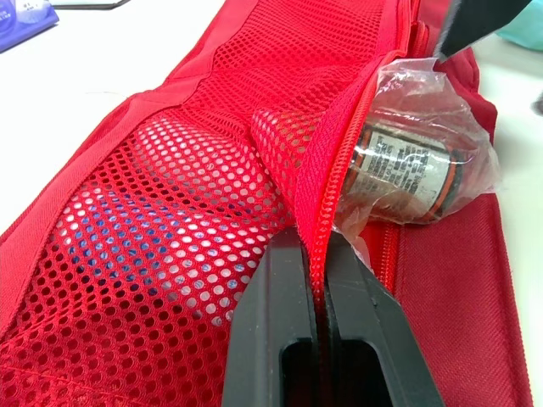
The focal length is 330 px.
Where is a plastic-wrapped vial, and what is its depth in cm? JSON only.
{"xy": [406, 165], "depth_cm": 11.0}
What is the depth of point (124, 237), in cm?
10.0
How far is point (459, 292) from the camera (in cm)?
10.8
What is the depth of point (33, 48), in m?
0.310
